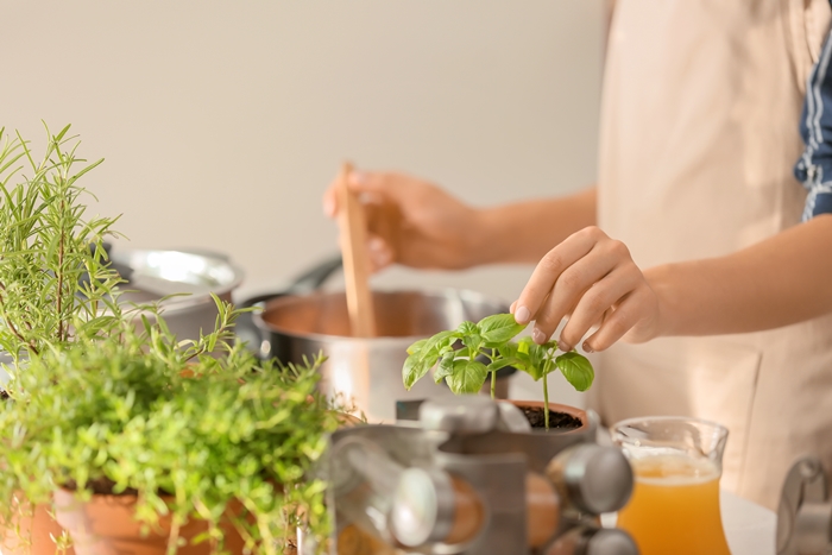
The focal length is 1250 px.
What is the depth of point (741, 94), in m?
1.305
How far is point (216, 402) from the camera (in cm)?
65.4
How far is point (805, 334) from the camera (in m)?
1.272
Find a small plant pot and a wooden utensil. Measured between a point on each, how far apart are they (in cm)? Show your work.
Small plant pot: pixel (555, 416), depth ~ 76.4 cm
Wooden utensil: pixel (355, 258), depth ~ 133.8 cm
Difference in the image plane ~ 18.2 cm
Depth difference = 133.8 - 76.4 = 57.4 cm
Distance = sqrt(difference in the image plane**2 + depth difference**2) = sqrt(18.2**2 + 57.4**2) = 60.2 cm
